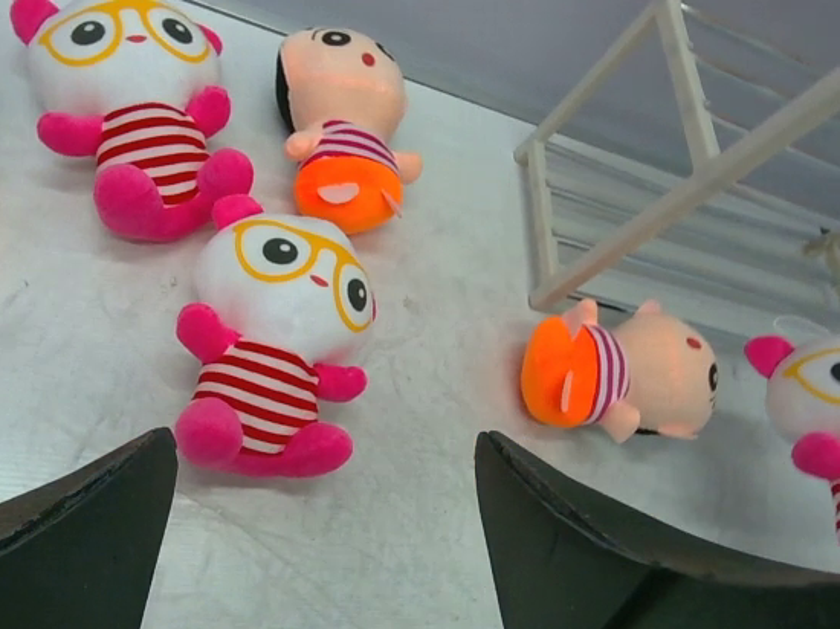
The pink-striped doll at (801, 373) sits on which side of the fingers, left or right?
right
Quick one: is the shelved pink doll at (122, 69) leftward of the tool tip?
Yes.
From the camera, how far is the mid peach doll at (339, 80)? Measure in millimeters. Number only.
449
